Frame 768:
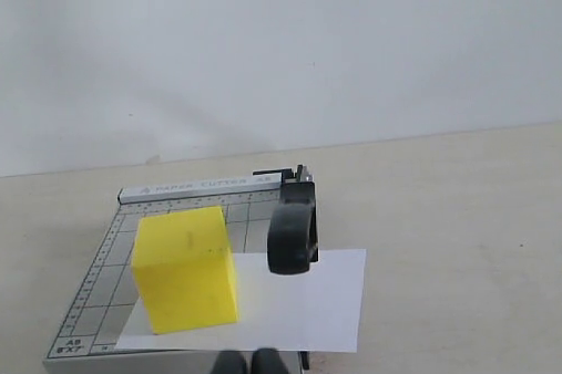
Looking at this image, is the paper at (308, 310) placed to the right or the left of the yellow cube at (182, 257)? right
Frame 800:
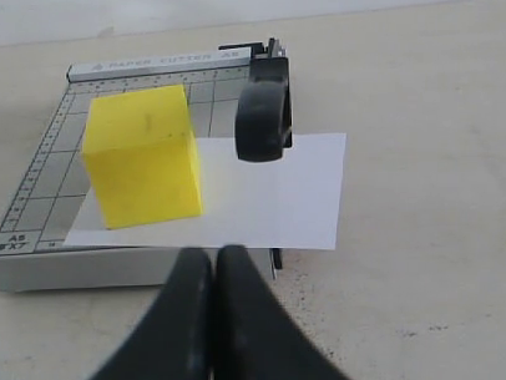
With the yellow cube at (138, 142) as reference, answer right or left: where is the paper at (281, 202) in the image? right
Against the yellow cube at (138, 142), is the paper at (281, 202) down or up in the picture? down
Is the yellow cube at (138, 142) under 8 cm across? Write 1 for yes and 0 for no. 1
